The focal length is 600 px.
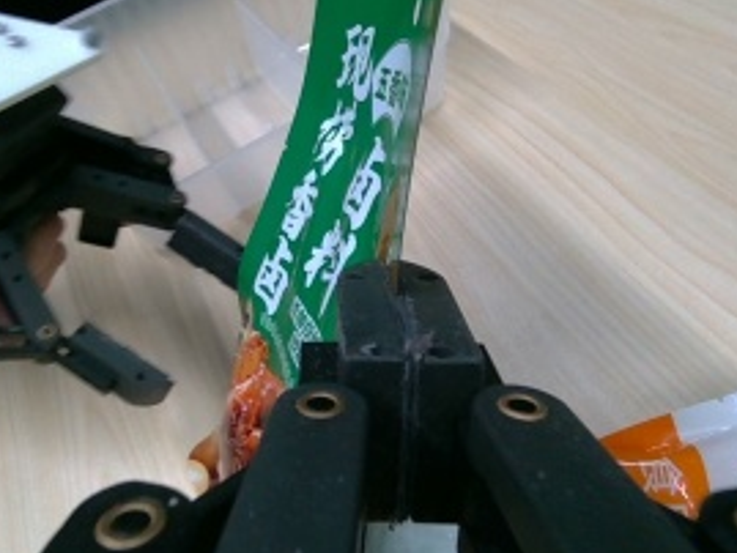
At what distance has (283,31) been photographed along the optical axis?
43.3 centimetres

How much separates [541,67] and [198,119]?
240mm

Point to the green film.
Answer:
[349, 140]

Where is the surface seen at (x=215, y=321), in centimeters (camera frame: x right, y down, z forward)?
(-8.3, 2.4, 31.7)

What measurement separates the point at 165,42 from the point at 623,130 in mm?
297

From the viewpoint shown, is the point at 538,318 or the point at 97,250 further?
the point at 97,250

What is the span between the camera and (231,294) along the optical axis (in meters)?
0.326

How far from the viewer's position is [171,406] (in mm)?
291

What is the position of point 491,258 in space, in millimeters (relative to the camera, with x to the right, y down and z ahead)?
(63, -9, 315)

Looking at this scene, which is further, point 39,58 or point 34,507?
point 34,507

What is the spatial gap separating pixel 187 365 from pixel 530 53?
0.994 ft

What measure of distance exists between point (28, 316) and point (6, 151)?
2.44 inches

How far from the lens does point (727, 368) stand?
26.3 cm

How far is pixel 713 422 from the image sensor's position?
0.219 metres

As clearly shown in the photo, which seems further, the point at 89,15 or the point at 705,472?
the point at 89,15

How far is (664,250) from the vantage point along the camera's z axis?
0.989 ft

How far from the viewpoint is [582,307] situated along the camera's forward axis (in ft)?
0.953

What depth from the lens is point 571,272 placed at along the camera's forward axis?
11.93 inches
